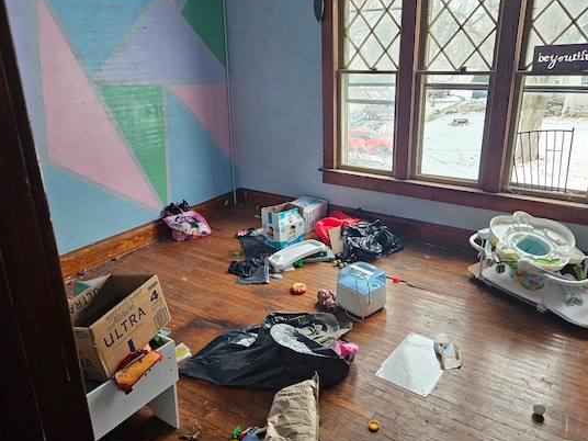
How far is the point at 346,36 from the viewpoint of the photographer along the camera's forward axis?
13.0ft

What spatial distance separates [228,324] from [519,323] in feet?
5.79

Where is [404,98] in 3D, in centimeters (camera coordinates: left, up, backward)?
(-91, 100, -377)

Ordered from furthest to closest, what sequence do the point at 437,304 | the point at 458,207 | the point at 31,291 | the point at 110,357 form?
the point at 458,207
the point at 437,304
the point at 110,357
the point at 31,291

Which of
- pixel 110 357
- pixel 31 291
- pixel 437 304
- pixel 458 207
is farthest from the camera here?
pixel 458 207

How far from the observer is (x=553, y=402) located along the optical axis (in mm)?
2139

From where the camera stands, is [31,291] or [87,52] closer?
[31,291]

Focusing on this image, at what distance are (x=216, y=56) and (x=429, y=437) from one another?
3825mm

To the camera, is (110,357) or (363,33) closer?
(110,357)

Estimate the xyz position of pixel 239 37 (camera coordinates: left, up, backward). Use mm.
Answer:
(522, 1768, -4522)

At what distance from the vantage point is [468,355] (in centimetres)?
248

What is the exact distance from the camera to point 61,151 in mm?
3401

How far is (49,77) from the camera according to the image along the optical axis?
10.7 ft

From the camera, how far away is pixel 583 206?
3.18 m

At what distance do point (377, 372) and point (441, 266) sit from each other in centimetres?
140

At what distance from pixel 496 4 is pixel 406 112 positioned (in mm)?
991

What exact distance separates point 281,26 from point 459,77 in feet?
5.54

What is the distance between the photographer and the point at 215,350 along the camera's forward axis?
2.55 m

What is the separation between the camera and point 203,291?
3282 mm

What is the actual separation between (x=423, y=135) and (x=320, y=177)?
1063 millimetres

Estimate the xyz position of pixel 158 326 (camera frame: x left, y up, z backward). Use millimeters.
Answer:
(568, -445, -1987)

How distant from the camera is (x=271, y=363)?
2.39m

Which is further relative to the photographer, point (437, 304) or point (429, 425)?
point (437, 304)
